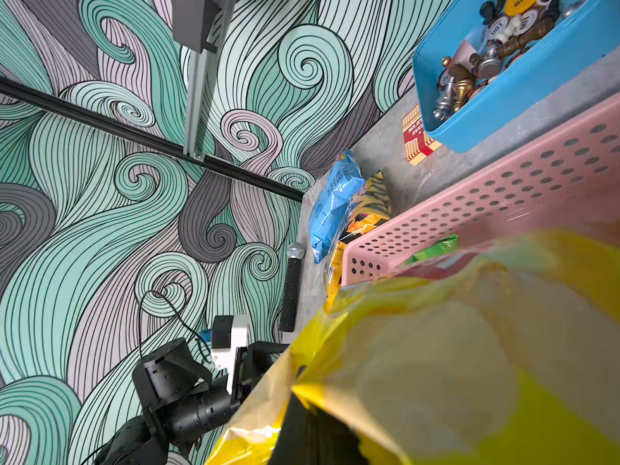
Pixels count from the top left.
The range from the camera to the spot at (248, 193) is 0.90 m.
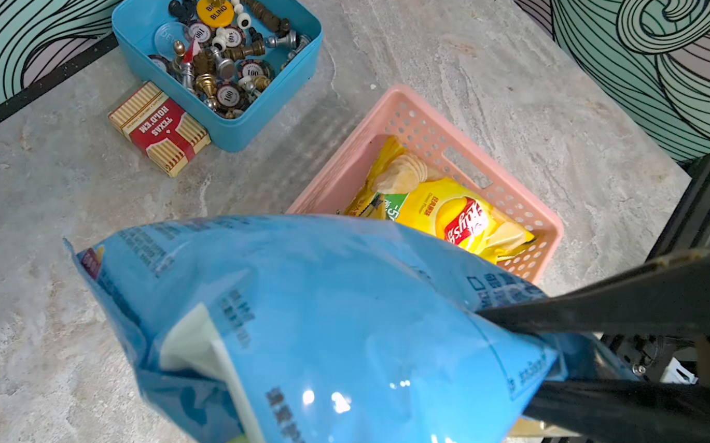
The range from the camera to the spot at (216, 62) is 0.45 m.
